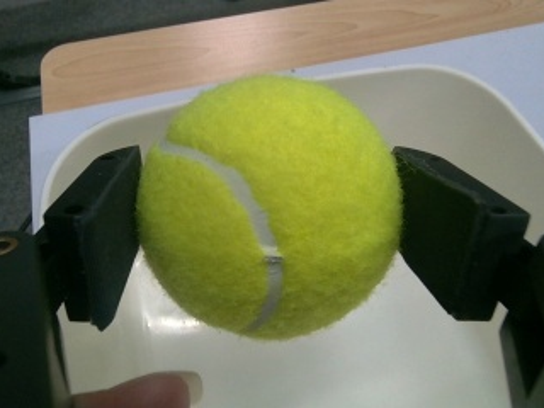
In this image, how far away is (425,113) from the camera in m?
0.194

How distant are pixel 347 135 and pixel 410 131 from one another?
15.1 centimetres

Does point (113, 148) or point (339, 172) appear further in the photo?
point (113, 148)

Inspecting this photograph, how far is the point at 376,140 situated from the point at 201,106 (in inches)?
1.40

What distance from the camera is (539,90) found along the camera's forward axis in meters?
0.310

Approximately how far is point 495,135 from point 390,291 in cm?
9.9

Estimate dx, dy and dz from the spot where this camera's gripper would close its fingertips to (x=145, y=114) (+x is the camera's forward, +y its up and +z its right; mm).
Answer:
(44, 33, -49)

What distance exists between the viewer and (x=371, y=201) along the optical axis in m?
0.070

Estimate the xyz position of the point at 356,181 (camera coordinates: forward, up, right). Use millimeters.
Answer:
(68, 4, 15)

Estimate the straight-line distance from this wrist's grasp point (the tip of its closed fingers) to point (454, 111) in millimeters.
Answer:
127

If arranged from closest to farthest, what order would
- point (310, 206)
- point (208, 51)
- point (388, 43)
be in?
point (310, 206) → point (208, 51) → point (388, 43)

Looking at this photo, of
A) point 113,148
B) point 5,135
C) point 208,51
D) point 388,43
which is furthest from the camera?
point 5,135

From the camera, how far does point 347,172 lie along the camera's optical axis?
0.221ft

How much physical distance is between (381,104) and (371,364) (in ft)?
0.447

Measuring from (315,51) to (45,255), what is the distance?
32.2 centimetres

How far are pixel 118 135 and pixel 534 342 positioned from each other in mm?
150

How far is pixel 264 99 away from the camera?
0.070 m

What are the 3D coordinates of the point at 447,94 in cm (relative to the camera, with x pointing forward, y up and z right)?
(18.3, 5.2, 8.3)

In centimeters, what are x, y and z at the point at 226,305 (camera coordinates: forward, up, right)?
(6.9, -1.9, -0.9)

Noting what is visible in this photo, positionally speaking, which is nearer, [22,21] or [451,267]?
[451,267]

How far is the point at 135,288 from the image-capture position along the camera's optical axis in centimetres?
20.4

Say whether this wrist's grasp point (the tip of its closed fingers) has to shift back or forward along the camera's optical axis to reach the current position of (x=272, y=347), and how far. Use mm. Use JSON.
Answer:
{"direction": "forward", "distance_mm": 91}

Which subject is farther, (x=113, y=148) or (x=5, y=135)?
(x=5, y=135)

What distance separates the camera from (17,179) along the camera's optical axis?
96.9 centimetres

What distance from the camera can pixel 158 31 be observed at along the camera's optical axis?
337 mm

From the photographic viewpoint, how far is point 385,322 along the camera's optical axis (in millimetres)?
212

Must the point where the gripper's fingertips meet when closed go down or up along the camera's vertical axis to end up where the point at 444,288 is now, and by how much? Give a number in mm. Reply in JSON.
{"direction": "down", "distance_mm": 23}
